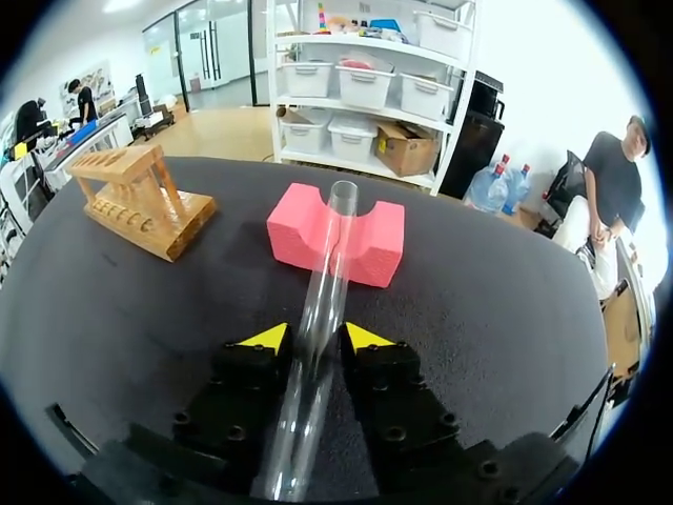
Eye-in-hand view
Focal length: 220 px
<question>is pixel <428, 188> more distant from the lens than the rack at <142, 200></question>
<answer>yes</answer>
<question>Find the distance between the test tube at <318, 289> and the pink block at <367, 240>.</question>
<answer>around 3.9cm</answer>
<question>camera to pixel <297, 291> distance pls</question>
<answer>around 14.1cm</answer>
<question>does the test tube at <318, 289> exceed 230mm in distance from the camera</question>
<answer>no</answer>
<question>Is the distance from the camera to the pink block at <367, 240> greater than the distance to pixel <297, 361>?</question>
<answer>yes</answer>
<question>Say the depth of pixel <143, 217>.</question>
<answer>around 15.8cm</answer>
